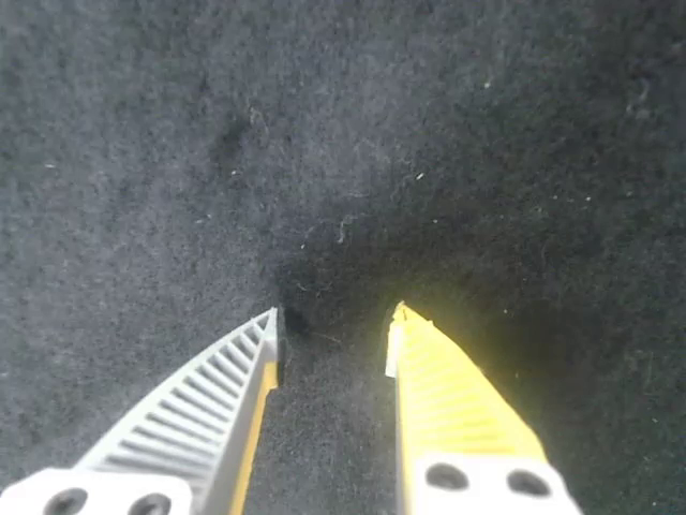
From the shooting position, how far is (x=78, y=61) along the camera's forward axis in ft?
0.344

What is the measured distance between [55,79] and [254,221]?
5.2cm

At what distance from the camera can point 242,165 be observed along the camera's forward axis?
0.366ft

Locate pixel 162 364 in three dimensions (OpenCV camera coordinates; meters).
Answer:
(-0.044, 0.030, 0.128)

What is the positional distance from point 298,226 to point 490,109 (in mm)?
50

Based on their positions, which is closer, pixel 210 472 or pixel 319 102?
pixel 210 472

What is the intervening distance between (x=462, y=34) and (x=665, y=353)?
0.096m

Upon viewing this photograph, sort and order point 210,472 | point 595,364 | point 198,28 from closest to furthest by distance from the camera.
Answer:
point 210,472, point 198,28, point 595,364

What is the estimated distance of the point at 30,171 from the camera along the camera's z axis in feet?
0.369

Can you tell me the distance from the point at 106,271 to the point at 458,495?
0.309 feet

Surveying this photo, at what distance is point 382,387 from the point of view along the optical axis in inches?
5.13

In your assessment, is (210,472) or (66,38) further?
(66,38)

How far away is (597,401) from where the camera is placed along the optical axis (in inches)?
5.13

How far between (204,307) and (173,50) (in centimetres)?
6.0

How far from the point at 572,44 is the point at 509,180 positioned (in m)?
0.031

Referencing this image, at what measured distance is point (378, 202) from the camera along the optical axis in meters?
0.114

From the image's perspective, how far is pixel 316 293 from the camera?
0.122 m

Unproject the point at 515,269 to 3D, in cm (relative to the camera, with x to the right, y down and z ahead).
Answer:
(4.5, 0.5, 11.9)

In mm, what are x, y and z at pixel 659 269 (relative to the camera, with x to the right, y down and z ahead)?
(80, 5, 119)

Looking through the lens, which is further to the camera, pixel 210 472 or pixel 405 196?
pixel 405 196

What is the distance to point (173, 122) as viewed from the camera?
109mm

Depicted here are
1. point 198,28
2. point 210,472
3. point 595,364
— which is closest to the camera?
point 210,472

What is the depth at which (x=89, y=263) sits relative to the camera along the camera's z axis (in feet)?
0.392
